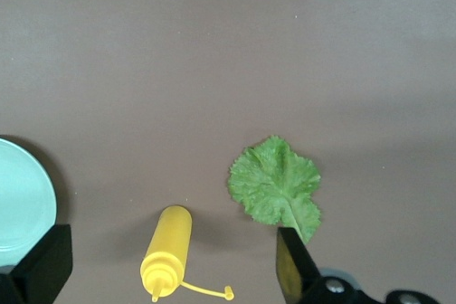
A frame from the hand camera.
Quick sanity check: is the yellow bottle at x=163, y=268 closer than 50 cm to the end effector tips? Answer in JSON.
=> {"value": true}
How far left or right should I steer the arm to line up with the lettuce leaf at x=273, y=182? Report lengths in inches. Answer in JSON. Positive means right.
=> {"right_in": 4.5}
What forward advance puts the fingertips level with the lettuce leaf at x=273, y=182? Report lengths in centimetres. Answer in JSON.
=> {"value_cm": 31.3}
